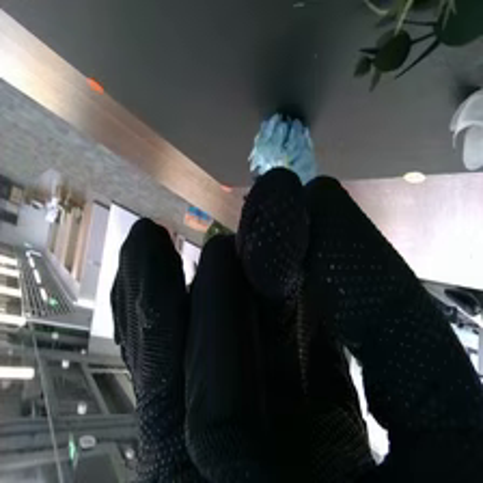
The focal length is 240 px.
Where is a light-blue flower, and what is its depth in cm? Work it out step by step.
Location: (283, 147)
Opposite edges: (253, 142), (312, 150)
Span in the image = √((312 − 253)² + (150 − 142)²) = 60 px
Real span ≈ 4.1 cm
Depth = focal length × real span ÷ span in the image = 240 × 4.1 ÷ 60 = 16.4 cm
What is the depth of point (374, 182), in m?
0.20
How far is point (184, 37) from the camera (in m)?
0.14
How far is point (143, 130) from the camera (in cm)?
25.4
